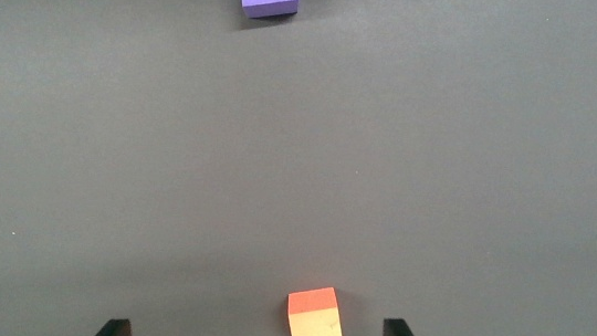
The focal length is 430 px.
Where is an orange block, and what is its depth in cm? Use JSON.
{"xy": [314, 319], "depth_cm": 50.9}
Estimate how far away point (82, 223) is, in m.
0.562
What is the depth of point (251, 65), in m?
0.521
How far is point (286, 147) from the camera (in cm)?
53.6
